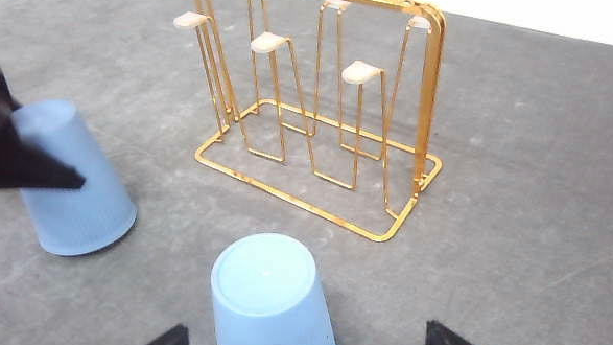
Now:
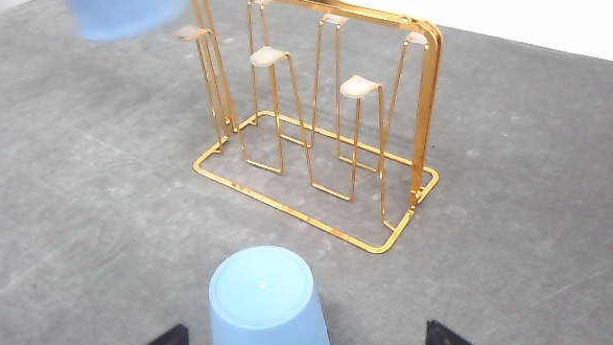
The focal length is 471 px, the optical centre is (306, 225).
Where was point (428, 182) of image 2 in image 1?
[431, 170]
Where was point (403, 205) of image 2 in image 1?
[406, 193]
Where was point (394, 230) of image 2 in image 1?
[396, 218]
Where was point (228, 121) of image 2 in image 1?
[229, 110]
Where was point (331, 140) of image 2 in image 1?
[333, 128]
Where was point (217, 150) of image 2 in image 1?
[218, 139]
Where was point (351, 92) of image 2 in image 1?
[352, 77]
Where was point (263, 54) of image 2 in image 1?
[264, 40]
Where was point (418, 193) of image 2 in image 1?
[421, 181]
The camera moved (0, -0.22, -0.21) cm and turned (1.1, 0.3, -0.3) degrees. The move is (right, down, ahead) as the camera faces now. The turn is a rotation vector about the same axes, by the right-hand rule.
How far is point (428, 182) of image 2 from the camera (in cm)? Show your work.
Match in image 1: (431, 170)
Lens distortion: small
With the camera's turn undone = (431, 170) rotated by (-1.1, -0.3, 0.3) degrees = (428, 180)
Parallax in y = 180 - 182 = -2 px, too small to triangulate
Depth ~ 46.5 cm
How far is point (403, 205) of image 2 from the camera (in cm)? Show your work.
Match in image 1: (406, 193)
Lens distortion: small
With the camera's turn undone = (406, 193) rotated by (-1.1, -0.3, 0.3) degrees = (403, 203)
Parallax in y = 203 - 205 = -2 px, too small to triangulate
Depth ~ 44.4 cm
